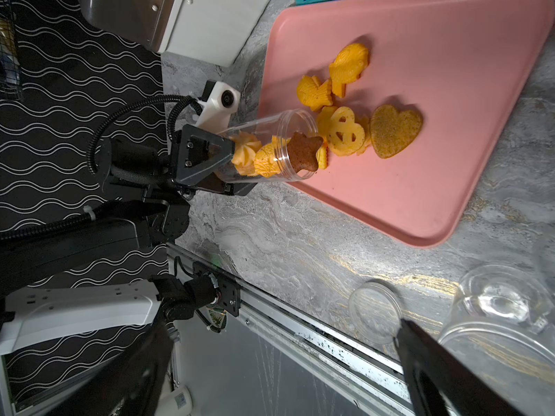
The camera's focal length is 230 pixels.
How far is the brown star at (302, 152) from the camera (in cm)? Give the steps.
True size ≈ 3.7 cm
Opposite edges: (299, 174), (306, 135)
Apparent size = √((306 - 299)² + (174 - 135)²) = 40 px
Distance = focal length × true size / apparent size = 230 × 3.7 / 40 = 21.3 cm
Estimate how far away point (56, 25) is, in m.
0.551
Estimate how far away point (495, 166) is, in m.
0.204
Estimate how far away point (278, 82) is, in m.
0.361
